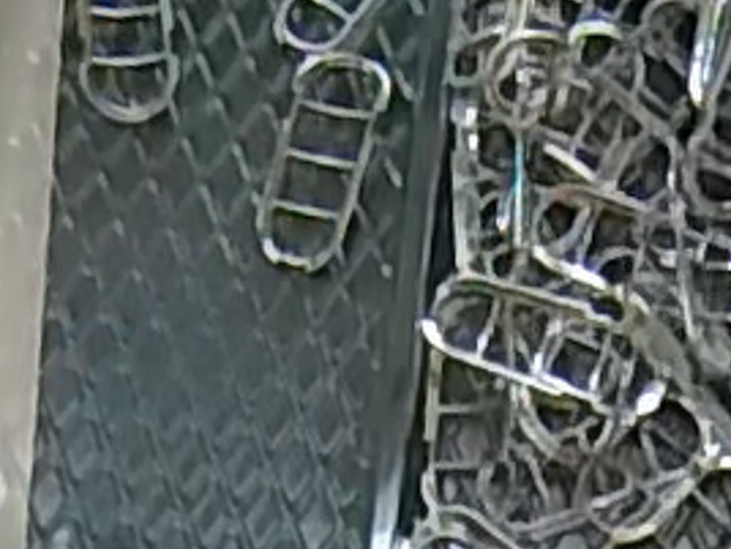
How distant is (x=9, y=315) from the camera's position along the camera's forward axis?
0.38 m

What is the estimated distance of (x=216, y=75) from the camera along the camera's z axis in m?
0.40

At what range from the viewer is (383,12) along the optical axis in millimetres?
394

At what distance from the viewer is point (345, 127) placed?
15.30 inches

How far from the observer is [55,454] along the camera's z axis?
37.0 centimetres

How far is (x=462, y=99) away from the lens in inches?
14.70

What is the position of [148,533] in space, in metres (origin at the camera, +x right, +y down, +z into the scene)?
(-0.047, 0.056, 0.364)

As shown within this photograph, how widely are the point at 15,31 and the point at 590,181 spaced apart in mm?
141

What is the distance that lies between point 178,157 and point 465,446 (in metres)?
0.10

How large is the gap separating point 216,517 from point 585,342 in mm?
89

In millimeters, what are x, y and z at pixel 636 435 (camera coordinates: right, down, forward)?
(59, 35, 357)

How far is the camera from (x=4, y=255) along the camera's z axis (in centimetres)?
38.1

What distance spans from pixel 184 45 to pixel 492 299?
0.10 meters

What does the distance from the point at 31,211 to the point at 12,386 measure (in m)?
0.04

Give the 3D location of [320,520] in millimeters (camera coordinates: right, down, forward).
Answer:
(-10, 54, 363)

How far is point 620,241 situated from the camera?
0.37 metres

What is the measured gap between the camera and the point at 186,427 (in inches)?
14.62

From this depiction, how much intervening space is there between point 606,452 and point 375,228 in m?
0.07
